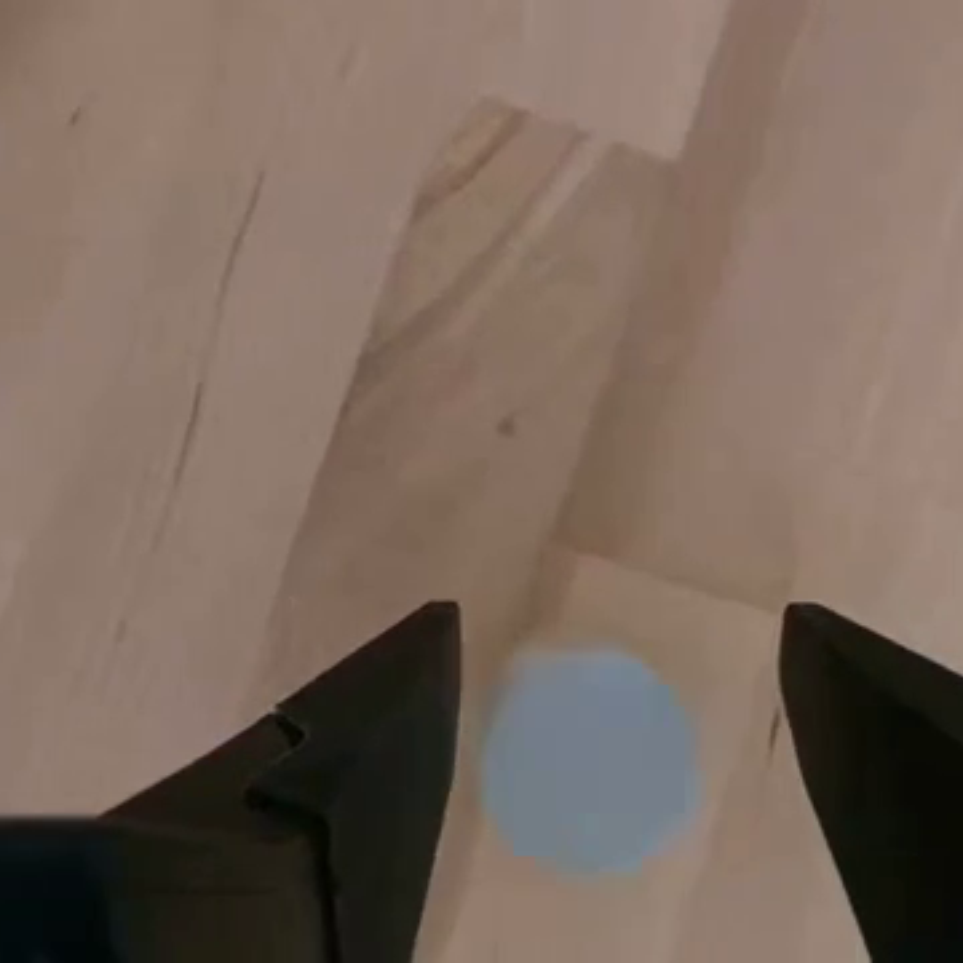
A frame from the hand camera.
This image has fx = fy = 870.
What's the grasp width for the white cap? Probably around 0.038m.
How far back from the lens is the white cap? The camera is 0.149m from the white cap.
